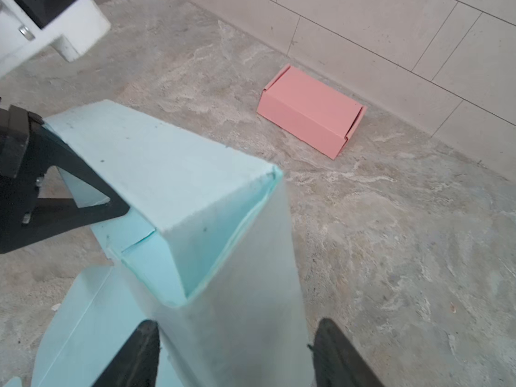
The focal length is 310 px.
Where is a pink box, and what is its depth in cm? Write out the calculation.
Location: (300, 104)
Opposite edges: (268, 83), (352, 134)
Apparent size = √((352 - 268)² + (134 - 83)²) = 98 px
Real size ≈ 15.4 cm
Depth = focal length · real size / apparent size = 310 · 15.4 / 98 = 48.7 cm
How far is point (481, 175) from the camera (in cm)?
54.4
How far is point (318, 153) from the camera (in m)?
0.502
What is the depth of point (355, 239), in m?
0.414
